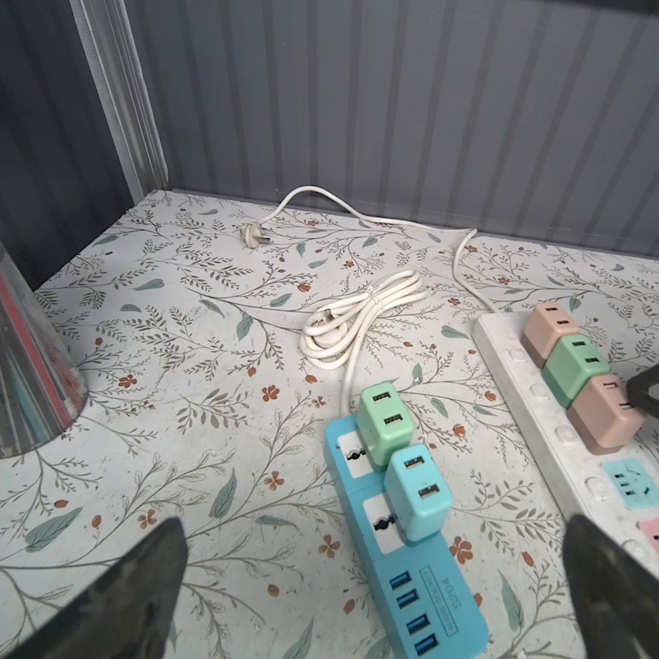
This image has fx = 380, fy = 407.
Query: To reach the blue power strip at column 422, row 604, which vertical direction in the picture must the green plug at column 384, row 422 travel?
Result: Down.
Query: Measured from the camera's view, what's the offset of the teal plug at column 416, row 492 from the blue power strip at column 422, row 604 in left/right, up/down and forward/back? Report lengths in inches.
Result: Left: 0.1 inches, up: 2.4 inches and back: 0.0 inches.
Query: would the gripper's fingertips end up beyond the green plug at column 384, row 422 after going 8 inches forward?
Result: Yes.
